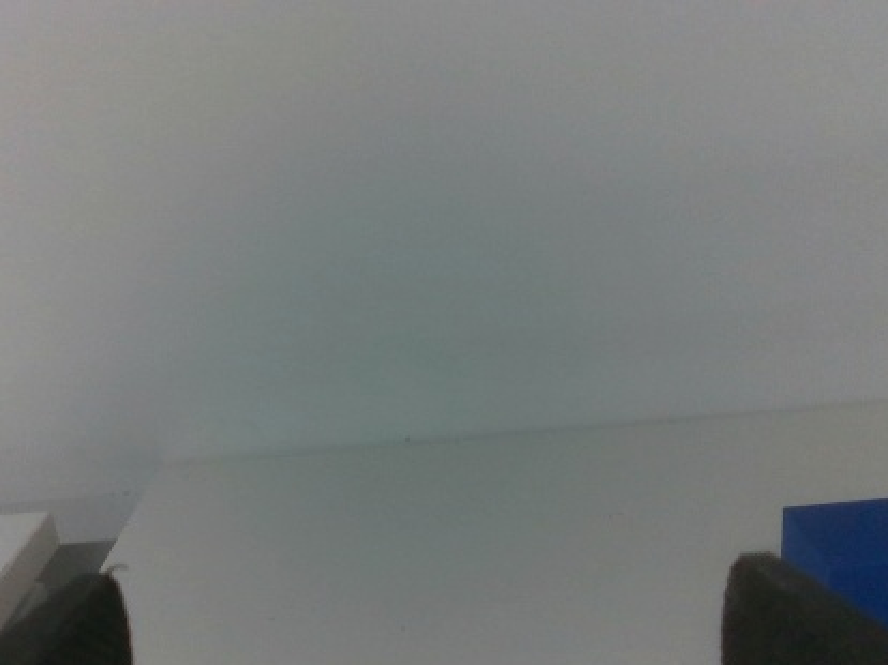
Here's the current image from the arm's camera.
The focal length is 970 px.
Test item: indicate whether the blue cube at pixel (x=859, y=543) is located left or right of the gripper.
right
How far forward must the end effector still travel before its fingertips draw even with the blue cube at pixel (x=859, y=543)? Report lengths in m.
0.238
